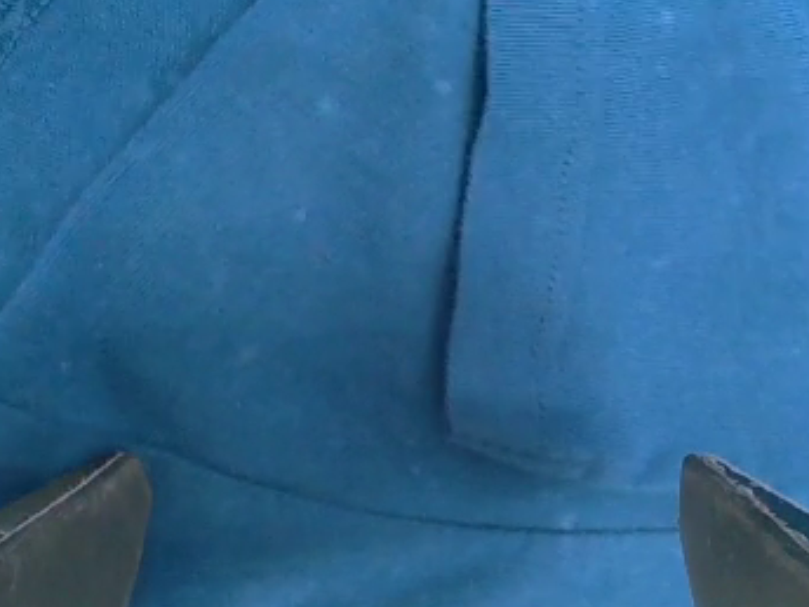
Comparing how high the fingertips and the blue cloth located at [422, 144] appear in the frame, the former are lower.
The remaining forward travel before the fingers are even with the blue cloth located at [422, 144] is 4.4 centimeters.
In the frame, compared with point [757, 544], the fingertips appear higher.
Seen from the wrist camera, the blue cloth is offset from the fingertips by 0.2 centimeters right.
